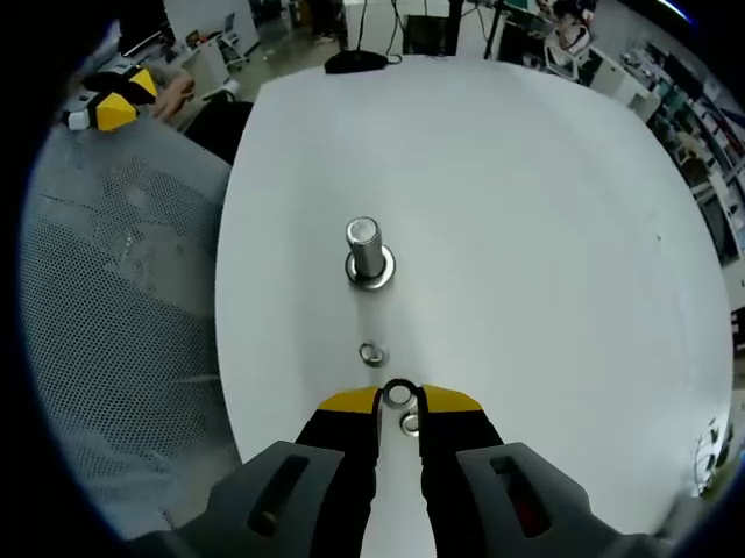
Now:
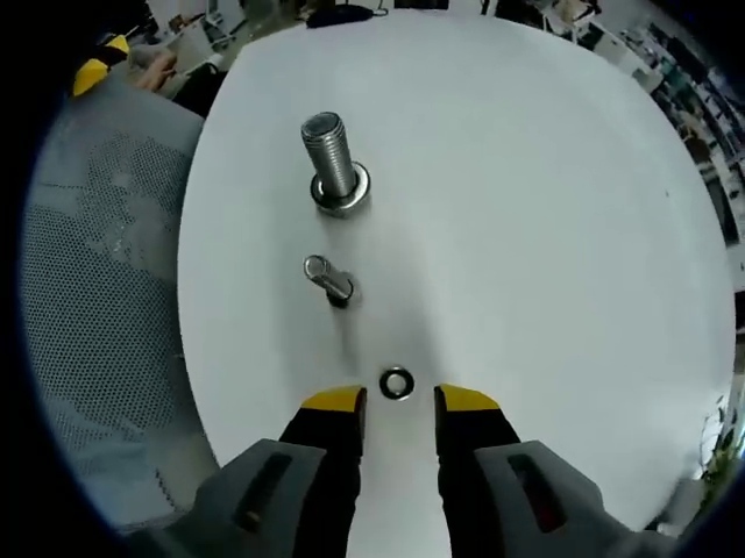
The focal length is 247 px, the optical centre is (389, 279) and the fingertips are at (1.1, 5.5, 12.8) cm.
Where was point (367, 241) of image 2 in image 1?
[392, 310]
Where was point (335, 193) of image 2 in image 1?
[367, 274]
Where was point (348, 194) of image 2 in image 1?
[377, 275]
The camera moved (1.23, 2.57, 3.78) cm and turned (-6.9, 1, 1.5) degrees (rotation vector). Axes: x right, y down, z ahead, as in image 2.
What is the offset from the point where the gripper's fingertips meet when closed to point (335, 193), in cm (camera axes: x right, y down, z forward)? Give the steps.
Same point in image 1: (367, 274)
Lens distortion: too large to triangulate
Depth by eye ~ 13.3 cm
Right of the camera ~ -3.0 cm
Down from the camera ~ -4.9 cm
From the fingertips = (right, down, depth) - fingertips = (-3.0, -4.9, 13.3) - (1.1, 5.5, 12.8) = (-4.1, -10.4, 0.5) cm
Is that point where the fingertips would close? no
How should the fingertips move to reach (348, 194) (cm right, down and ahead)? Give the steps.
Same point in image 1: (377, 275)
Lens distortion: too large to triangulate
Depth by eye ~ 13.7 cm
Right of the camera ~ -2.4 cm
Down from the camera ~ -4.9 cm
From the fingertips = (right, down, depth) - fingertips = (-2.4, -4.9, 13.7) - (1.1, 5.5, 12.8) = (-3.5, -10.4, 0.9) cm
Is that point where the fingertips would close? no
